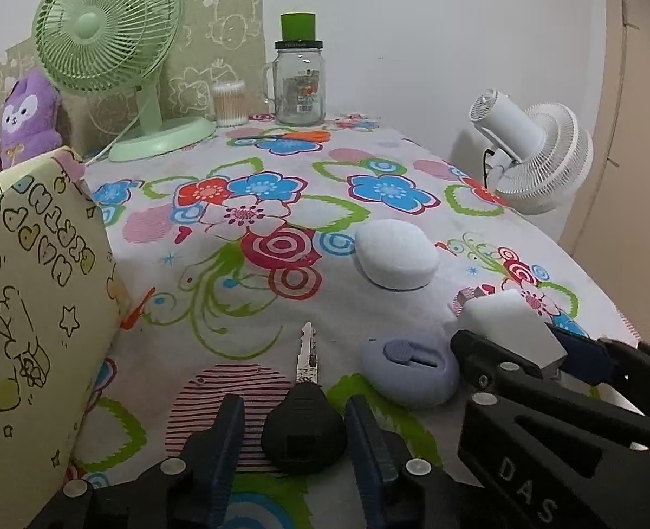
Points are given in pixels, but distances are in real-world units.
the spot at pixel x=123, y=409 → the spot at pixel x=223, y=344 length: 0.06 m
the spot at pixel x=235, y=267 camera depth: 0.19 m
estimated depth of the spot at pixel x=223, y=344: 0.15 m
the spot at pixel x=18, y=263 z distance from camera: 0.08 m
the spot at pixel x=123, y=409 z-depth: 0.11 m
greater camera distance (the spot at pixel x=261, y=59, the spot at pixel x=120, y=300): the spot at pixel x=261, y=59
